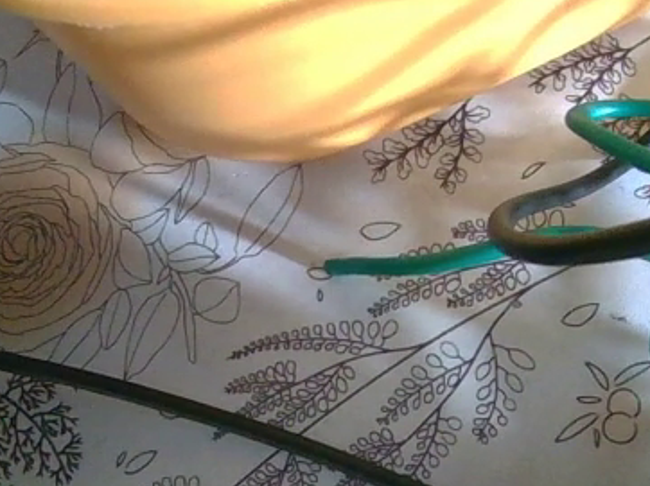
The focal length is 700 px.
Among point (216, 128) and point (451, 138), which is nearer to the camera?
point (216, 128)

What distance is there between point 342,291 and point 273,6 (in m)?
0.058

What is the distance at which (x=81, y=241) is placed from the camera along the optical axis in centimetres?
13.3

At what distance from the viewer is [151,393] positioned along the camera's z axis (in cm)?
12.1

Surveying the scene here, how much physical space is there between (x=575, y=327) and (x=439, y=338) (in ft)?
0.073

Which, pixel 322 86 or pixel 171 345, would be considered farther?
pixel 171 345

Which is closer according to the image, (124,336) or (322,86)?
(322,86)

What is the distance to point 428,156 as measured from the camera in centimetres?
12.9

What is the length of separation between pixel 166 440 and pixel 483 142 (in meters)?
0.077

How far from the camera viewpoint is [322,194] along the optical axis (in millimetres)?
129

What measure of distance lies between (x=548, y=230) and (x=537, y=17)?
1.40 inches

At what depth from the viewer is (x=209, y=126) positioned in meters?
0.108

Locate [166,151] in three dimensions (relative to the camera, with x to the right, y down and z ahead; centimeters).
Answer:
(-3.1, -1.8, 13.7)

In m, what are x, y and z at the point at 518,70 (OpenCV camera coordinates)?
(0.033, -0.030, 0.121)

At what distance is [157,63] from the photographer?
0.289ft

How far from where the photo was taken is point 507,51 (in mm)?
111

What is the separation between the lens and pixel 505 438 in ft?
0.361

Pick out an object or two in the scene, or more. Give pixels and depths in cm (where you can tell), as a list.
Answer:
- orange plastic tray (282, 27): 8.1 cm
- floral worktop (193, 368): 12.2 cm
- thin black cable (282, 445)
